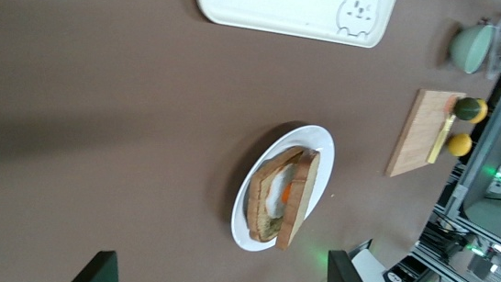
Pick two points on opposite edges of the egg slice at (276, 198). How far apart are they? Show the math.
Actual span ≈ 8.6 cm
Edge pixels: (271, 218), (286, 165)
Span in the image = √((286 - 271)² + (218 - 165)²) = 55 px
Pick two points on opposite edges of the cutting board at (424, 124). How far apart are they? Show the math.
Actual span ≈ 24.7 cm
Edge pixels: (398, 174), (442, 91)
Span in the image = √((442 - 398)² + (174 - 91)²) = 94 px
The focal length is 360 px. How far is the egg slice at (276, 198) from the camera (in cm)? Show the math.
Depth = focal length × actual span / span in the image = 360 × 8.6 / 55 = 56.3 cm
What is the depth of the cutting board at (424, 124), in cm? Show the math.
Depth = focal length × actual span / span in the image = 360 × 24.7 / 94 = 94.6 cm
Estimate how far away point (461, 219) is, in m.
2.051
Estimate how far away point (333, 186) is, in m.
0.749
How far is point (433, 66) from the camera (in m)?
0.849
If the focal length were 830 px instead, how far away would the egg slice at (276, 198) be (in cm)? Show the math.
Depth = focal length × actual span / span in the image = 830 × 8.6 / 55 = 129.8 cm
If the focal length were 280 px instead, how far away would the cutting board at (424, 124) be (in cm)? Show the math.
Depth = focal length × actual span / span in the image = 280 × 24.7 / 94 = 73.6 cm
